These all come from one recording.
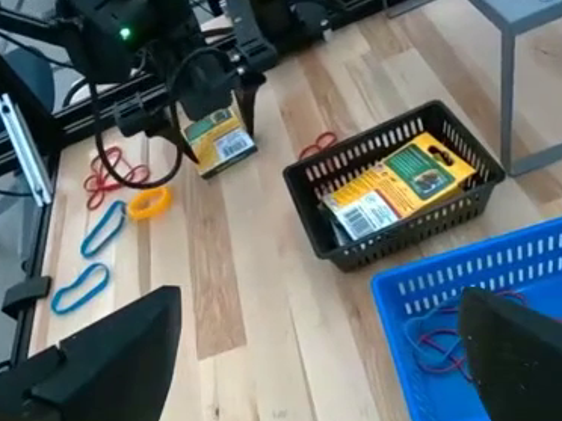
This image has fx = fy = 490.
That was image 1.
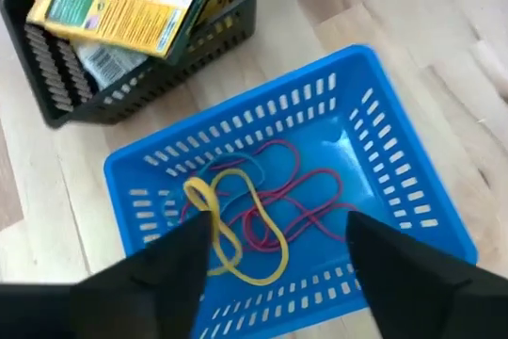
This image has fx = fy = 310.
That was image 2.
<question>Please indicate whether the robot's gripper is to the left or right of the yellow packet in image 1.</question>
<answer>left</answer>
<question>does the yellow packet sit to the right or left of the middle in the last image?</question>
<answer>left</answer>
